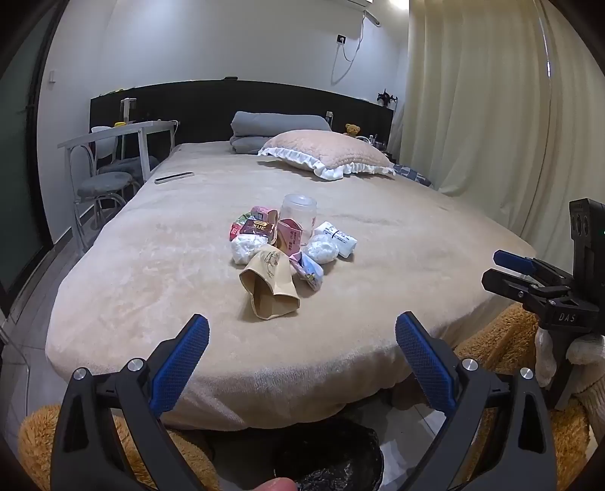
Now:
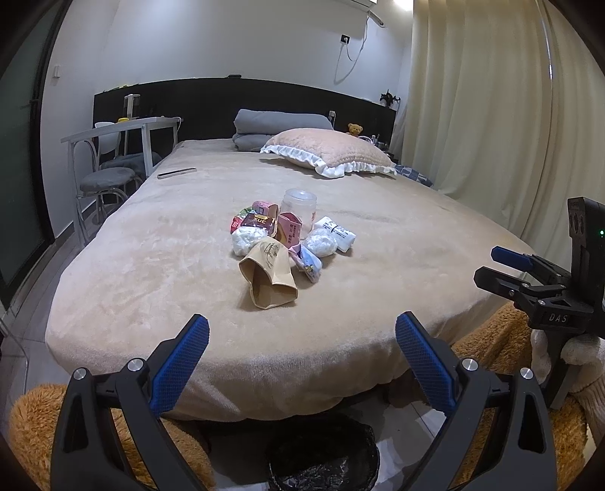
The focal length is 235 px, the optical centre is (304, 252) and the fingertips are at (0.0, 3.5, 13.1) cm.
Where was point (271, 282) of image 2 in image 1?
[272, 292]
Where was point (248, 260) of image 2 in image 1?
[249, 271]
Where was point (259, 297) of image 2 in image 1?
[260, 307]
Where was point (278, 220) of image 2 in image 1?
[278, 227]
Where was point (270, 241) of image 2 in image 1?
[270, 250]
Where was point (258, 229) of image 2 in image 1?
[258, 237]
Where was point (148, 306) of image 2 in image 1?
[148, 320]
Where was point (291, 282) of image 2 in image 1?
[292, 292]
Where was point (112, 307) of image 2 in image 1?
[112, 320]
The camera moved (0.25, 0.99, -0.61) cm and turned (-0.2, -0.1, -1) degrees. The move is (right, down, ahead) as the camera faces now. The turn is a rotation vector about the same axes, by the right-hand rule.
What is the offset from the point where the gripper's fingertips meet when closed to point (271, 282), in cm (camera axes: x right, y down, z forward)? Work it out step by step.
In image 1: (272, 292)
Lens distortion: small
With the camera's turn undone = (272, 292) rotated by (0.2, 0.1, 1) degrees = (272, 291)
Parallax in y = 291 − 282 = 9 px, too small to triangulate
Depth ≈ 26.2 cm
Right of the camera = (x − centre x) × depth / focal length = (271 − 304) × 26.2 / 235 = -3.7 cm
Down from the camera = (y − centre y) × depth / focal length = (282 − 252) × 26.2 / 235 = 3.3 cm
Offset = (right, down, depth) − fingertips = (-3.7, 3.3, 26.2) − (0.0, 3.5, 13.1) = (-3.7, -0.2, 13.1) cm
Between the fingers? no
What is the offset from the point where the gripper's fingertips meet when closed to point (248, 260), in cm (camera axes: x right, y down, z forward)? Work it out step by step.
In image 1: (249, 271)
Lens distortion: small
With the camera's turn undone = (249, 271) rotated by (0.2, 0.1, 1) degrees = (249, 269)
Parallax in y = 269 − 260 = 9 px, too small to triangulate
Depth ≈ 24.9 cm
Right of the camera = (x − centre x) × depth / focal length = (248 − 304) × 24.9 / 235 = -5.9 cm
Down from the camera = (y − centre y) × depth / focal length = (260 − 252) × 24.9 / 235 = 0.8 cm
Offset = (right, down, depth) − fingertips = (-5.9, 0.8, 24.9) − (0.0, 3.5, 13.1) = (-5.9, -2.7, 11.8) cm
Between the fingers? no
